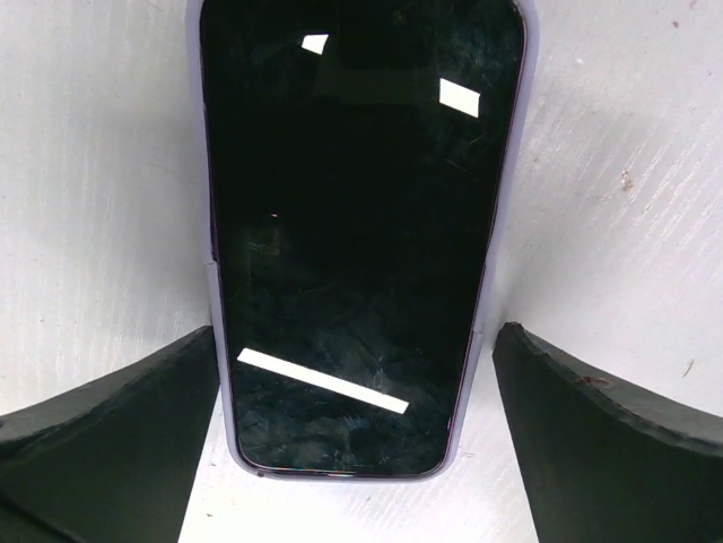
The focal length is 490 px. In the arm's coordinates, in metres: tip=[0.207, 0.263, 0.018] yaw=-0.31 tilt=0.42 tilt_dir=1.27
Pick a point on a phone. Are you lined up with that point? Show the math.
Phone: pixel (360, 95)
Going straight down, the gripper lands at: (359, 334)
Offset right in the image ≈ 0.001 m
Offset up in the image ≈ 0.070 m
Image right, in the arm's axes = (cos(yaw), sin(yaw)) = (cos(-0.31), sin(-0.31)) = (0.952, -0.305)
Image up, in the arm's axes = (-sin(yaw), cos(yaw)) = (0.305, 0.952)
Move = offset right × image right + offset up × image up = 0.001 × (0.952, -0.305) + 0.070 × (0.305, 0.952) = (0.022, 0.066) m
New position = tip + move = (0.207, 0.263) + (0.022, 0.066) = (0.229, 0.329) m
Distance to move = √(0.022² + 0.066²) = 0.070 m
Lined up (within 0.02 m)? 0.070 ≥ 0.02, so no
